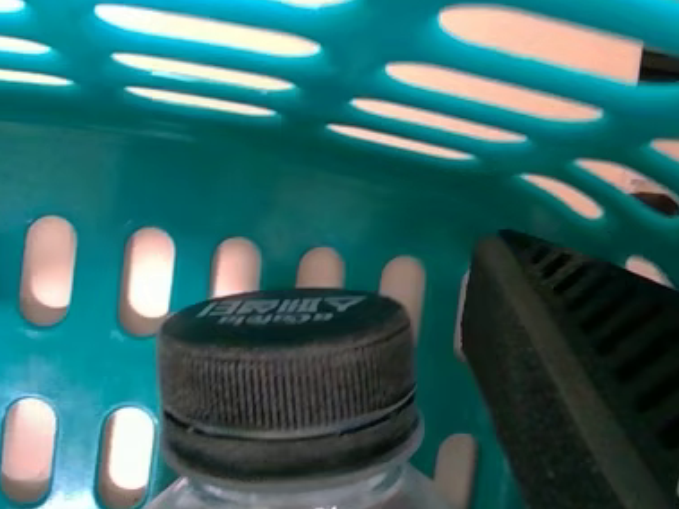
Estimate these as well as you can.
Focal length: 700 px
Q1. distance camera pixel 60,169
(in inches) Roughly is fine.
A1. 5 inches

Q2. So how far away from us is pixel 31,395 in this picture in inches? Roughly is fine.
A2. 6 inches

Q3. I want to know how far pixel 590,167 is from the camera. (in inches) Roughly is fine.
A3. 4 inches

